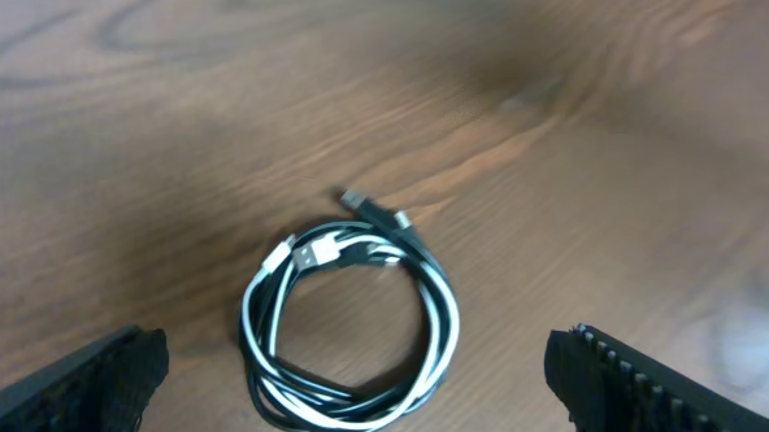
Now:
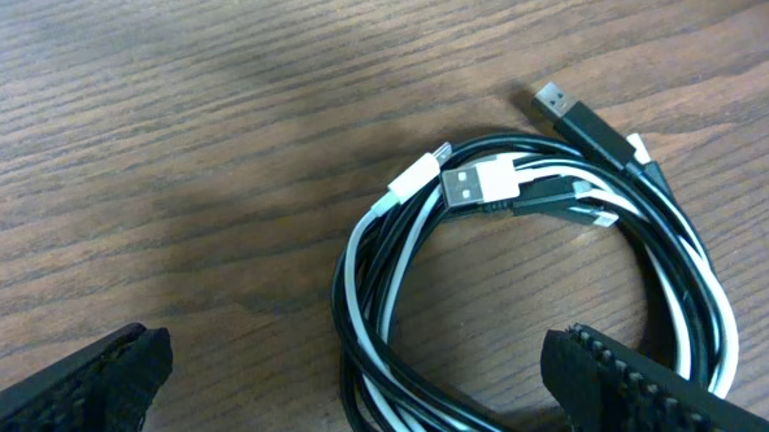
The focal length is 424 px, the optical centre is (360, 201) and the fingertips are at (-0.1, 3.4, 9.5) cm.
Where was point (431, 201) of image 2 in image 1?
[289, 269]
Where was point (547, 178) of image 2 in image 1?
[354, 244]
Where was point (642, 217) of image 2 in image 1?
[409, 258]
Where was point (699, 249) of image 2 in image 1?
[440, 272]
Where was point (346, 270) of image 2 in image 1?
[243, 318]
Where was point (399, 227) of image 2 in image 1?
[272, 288]
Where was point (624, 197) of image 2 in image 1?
[397, 248]
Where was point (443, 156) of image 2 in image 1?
[291, 242]
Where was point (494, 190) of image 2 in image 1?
[323, 256]
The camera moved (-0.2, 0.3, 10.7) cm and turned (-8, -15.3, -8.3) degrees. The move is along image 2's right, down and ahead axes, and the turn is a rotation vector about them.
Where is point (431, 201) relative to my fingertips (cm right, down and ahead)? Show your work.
In image 1: (289, 269)
Lens distortion: small
Without the rotation = (289, 269) rotated by (8, 15.3, 8.3) degrees = (398, 206)
Disparity in x = 398 - 431 = -33 px
Pixels from centre = 398 - 360 = 38 px
Depth = (focal length * move right - pixels from centre * move ahead) / disparity = (424 * (-0.2) - 38 * 10.7) / (-33) = (-84.8 - 406.6) / (-33) = -491.4 / (-33) = 14.9 cm
Right of the camera = (x - centre x) * depth / focal length = (431 - 360) * 14.9 / 424 = 2.5 cm
Down from the camera = (y - centre y) * depth / focal length = (201 - 201) * 14.9 / 424 = 0.0 cm
Offset = (right, down, depth) - fingertips = (2.5, 0.0, 14.9) - (-0.1, 3.4, 9.5) = (2.6, -3.4, 5.4) cm
Would the fingertips close on that exact spot? no
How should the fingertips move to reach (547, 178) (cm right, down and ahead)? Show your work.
In image 1: (354, 244)
Lens distortion: small
Without the rotation = (354, 244) rotated by (8, 15.3, 8.3) degrees = (467, 192)
Disparity in x = 467 - 547 = -80 px
Pixels from centre = 467 - 360 = 107 px
Depth = (focal length * move right - pixels from centre * move ahead) / disparity = (424 * (-0.2) - 107 * 10.7) / (-80) = (-84.8 - 1144.9) / (-80) = -1229.7 / (-80) = 15.4 cm
Right of the camera = (x - centre x) * depth / focal length = (547 - 360) * 15.4 / 424 = 6.8 cm
Down from the camera = (y - centre y) * depth / focal length = (178 - 201) * 15.4 / 424 = -0.8 cm
Offset = (right, down, depth) - fingertips = (6.8, -0.8, 15.4) - (-0.1, 3.4, 9.5) = (6.9, -4.2, 5.9) cm
Would the fingertips close on that exact spot? no
